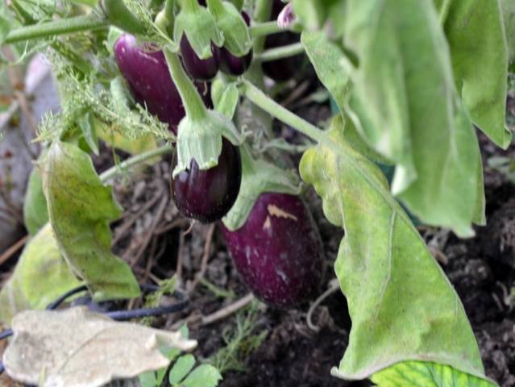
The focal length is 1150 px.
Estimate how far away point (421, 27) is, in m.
0.481
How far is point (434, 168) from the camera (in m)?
0.498
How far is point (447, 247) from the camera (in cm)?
88.3
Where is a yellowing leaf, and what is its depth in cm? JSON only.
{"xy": [85, 221], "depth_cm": 78.0}
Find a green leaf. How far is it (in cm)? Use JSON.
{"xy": [384, 271], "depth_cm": 67.3}
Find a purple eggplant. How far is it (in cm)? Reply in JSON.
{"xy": [278, 251], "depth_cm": 77.2}
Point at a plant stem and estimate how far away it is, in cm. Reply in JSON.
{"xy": [56, 28], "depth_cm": 66.4}
